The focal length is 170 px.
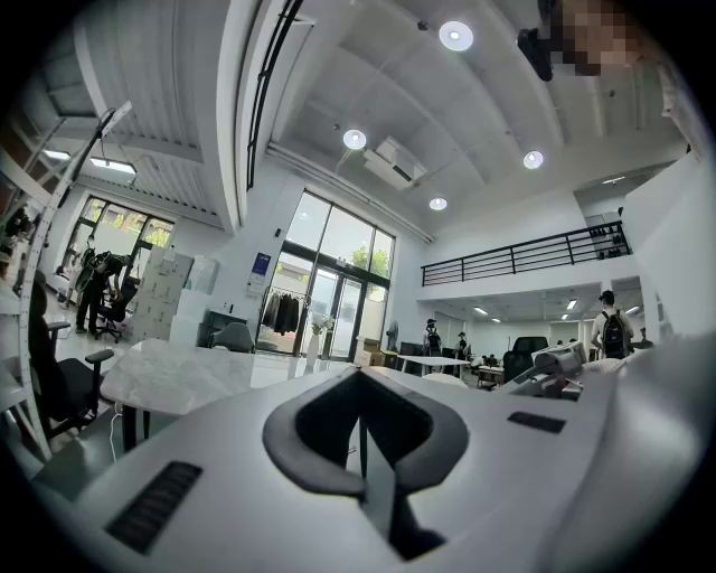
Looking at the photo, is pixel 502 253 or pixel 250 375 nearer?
pixel 250 375

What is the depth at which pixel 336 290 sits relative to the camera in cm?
460.3

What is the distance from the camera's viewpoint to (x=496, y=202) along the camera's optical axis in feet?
13.541

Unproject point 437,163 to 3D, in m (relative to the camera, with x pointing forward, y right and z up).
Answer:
(4.112, 2.382, 3.643)

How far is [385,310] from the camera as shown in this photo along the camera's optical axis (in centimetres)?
531.7

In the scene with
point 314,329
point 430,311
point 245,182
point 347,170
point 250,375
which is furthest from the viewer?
point 430,311

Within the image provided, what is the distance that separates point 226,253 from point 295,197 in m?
2.220

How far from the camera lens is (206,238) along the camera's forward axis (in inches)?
108.90

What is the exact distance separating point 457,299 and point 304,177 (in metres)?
5.808

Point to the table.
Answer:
(180, 375)

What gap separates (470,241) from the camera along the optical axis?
472.9 centimetres

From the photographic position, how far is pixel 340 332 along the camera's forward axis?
452.3cm

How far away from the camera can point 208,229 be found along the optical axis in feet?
9.180

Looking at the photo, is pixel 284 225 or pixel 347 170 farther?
pixel 347 170

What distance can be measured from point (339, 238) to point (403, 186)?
243.9 centimetres

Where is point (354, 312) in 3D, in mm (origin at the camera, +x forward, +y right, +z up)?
(4829, -101, -755)

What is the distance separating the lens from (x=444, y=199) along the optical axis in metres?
4.334

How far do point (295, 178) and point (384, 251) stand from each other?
139.20 inches
